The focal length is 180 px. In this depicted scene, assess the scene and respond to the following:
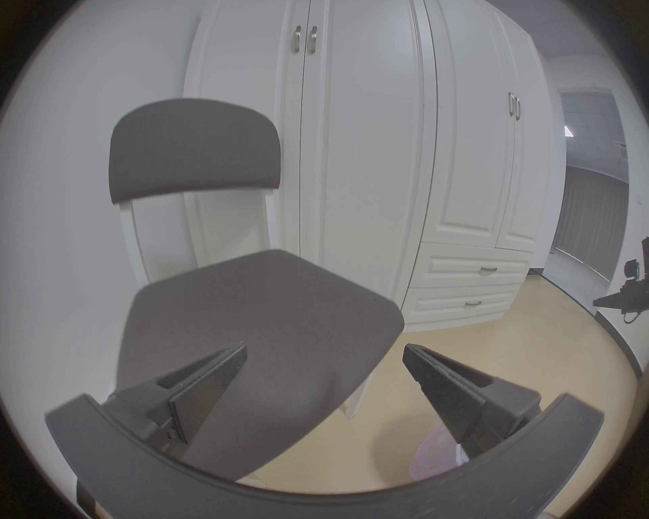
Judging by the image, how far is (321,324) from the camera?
216 millimetres

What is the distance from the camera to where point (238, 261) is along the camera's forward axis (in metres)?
0.372

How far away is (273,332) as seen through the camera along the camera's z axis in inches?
7.79

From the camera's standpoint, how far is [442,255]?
0.566m

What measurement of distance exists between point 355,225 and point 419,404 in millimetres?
635

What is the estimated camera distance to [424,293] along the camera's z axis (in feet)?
2.083

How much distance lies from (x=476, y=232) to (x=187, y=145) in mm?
898

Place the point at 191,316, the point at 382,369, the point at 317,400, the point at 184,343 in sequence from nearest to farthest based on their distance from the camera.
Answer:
the point at 317,400 → the point at 184,343 → the point at 191,316 → the point at 382,369

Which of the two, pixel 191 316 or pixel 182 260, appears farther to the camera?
pixel 182 260

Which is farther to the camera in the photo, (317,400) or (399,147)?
(399,147)

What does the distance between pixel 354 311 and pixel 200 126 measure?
452 mm

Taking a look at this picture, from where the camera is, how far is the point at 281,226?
20.51 inches

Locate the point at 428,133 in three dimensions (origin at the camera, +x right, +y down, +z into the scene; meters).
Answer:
(0.310, -0.377, 0.401)

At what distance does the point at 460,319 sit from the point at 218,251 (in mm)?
1110

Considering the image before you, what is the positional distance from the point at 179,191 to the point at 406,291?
29.37 inches

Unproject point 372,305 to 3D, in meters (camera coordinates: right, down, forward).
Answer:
(0.073, 0.068, 0.255)

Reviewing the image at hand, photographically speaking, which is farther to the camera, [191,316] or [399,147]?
[399,147]

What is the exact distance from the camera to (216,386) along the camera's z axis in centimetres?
6.2

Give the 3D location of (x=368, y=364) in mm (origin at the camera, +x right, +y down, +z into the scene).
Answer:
(49, 113, 171)

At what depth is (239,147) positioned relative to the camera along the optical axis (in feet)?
1.066

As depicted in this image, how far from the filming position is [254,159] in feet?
1.171

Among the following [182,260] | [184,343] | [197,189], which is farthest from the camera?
[182,260]

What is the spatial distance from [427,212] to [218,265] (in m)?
0.608
